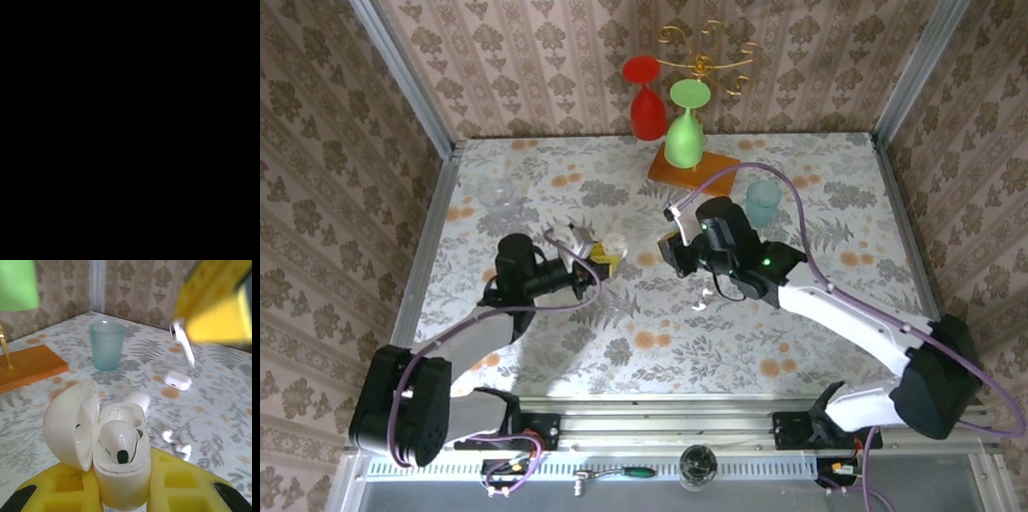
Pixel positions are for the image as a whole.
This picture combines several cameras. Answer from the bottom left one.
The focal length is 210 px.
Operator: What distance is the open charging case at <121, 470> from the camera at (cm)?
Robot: The camera sees the open charging case at <121, 470> at a depth of 6.2 centimetres.
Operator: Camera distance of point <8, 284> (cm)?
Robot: From the lens, point <8, 284> is about 23.8 centimetres away.
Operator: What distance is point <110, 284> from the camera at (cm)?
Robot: Looking through the camera, point <110, 284> is about 80.1 centimetres away.
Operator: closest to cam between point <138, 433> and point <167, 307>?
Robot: Measured from the camera, the closer of point <138, 433> and point <167, 307> is point <138, 433>.
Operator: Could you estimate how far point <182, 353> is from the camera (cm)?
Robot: The depth at point <182, 353> is 59.5 centimetres.
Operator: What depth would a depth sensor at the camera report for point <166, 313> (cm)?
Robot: In camera coordinates, point <166, 313> has a depth of 75.8 centimetres.
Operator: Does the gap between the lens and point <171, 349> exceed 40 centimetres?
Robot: Yep.
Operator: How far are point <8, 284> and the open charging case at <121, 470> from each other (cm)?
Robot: Measured in 3D, the distance from point <8, 284> to the open charging case at <121, 470> is 26.7 centimetres.
